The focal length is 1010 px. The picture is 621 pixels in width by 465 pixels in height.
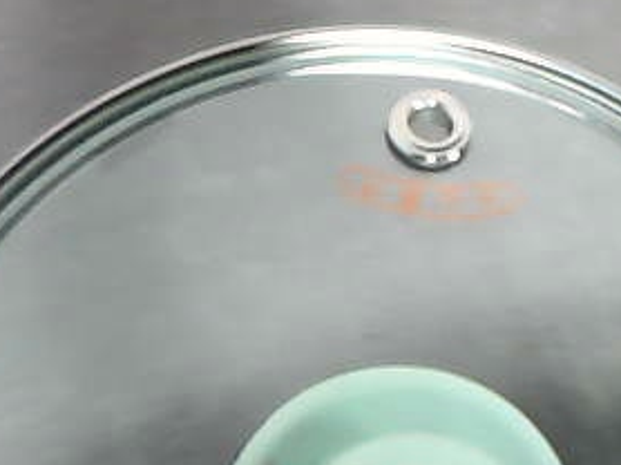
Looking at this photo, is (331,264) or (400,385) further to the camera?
(331,264)

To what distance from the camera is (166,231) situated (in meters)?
0.418

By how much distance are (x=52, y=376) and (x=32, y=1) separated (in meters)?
0.159

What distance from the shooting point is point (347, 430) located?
118 millimetres

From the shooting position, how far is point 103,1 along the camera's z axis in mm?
446

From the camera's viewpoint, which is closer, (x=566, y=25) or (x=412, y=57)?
(x=412, y=57)

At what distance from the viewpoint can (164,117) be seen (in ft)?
0.507

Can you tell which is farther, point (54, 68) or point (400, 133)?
point (54, 68)

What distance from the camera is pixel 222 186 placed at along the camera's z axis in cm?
42.6

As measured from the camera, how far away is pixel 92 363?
0.400 m

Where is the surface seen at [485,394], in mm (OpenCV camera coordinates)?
(21, 19, 120)

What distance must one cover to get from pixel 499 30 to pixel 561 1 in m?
0.035

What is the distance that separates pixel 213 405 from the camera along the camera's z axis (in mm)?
398

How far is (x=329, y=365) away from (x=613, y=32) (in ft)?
0.675

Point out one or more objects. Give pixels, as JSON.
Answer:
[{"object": "glass lid", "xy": [132, 314]}]

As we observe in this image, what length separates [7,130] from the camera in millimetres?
425

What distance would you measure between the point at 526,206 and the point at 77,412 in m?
0.202

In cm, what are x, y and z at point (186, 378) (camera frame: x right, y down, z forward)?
(-4.8, 5.7, 40.1)
